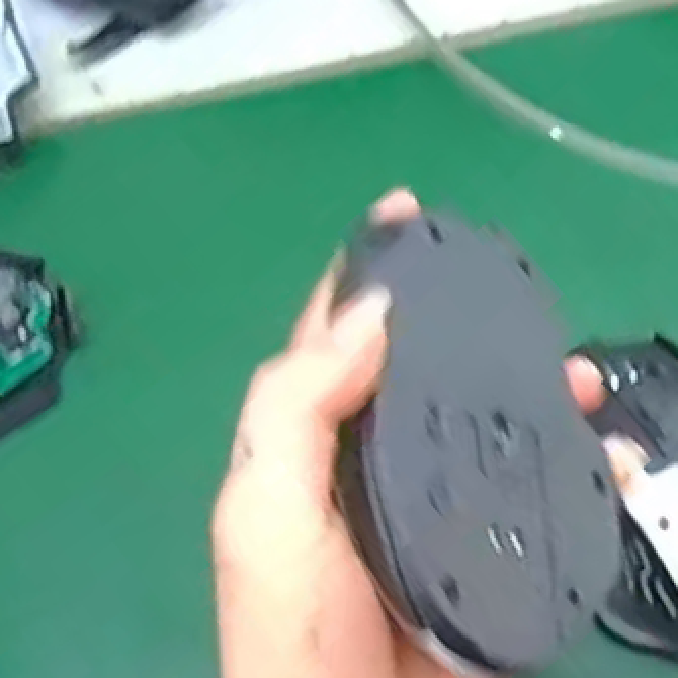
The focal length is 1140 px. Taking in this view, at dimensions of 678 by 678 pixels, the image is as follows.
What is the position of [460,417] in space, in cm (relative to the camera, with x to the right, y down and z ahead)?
(2.8, 1.8, 26.6)

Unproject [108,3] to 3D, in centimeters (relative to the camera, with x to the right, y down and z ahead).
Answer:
(-9.9, -14.4, 50.6)

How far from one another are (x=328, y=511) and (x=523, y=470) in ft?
0.18

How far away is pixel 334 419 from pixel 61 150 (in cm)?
28.5

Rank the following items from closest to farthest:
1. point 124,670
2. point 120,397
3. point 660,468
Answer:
point 660,468
point 124,670
point 120,397

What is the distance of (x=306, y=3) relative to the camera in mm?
520

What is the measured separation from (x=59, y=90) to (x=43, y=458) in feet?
0.56

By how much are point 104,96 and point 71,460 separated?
0.551 feet

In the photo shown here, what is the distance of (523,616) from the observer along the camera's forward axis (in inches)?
10.00

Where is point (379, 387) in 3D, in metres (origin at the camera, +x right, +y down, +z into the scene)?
(0.009, 0.011, 0.250)

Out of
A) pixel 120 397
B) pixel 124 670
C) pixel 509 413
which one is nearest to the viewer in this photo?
pixel 509 413

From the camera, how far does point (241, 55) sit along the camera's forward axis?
50.8 cm

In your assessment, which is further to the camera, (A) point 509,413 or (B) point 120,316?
(B) point 120,316

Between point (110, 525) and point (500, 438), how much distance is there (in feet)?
0.62

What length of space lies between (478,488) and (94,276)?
24.4 centimetres

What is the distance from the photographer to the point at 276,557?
236 millimetres

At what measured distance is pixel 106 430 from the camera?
42.6 centimetres

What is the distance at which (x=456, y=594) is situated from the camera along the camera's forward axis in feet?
0.80

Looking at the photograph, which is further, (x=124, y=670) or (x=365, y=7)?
(x=365, y=7)

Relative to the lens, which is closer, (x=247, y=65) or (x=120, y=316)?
(x=120, y=316)

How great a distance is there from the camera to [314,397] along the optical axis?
245 mm

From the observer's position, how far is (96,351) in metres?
0.44

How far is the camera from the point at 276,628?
0.24 m
